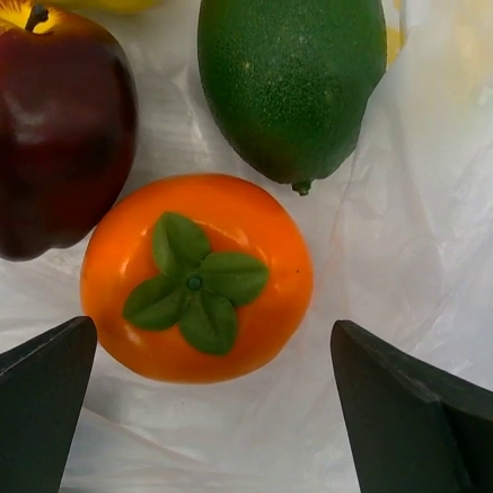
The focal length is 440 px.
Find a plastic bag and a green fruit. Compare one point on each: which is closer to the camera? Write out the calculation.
Plastic bag: pixel (425, 258), depth ~ 21.7 cm
Green fruit: pixel (292, 68), depth ~ 13.7 cm
Compare the depths: 13.7 < 21.7
Answer: green fruit
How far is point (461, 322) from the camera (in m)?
0.22
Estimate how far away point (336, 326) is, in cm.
14.6
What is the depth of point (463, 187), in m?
0.21
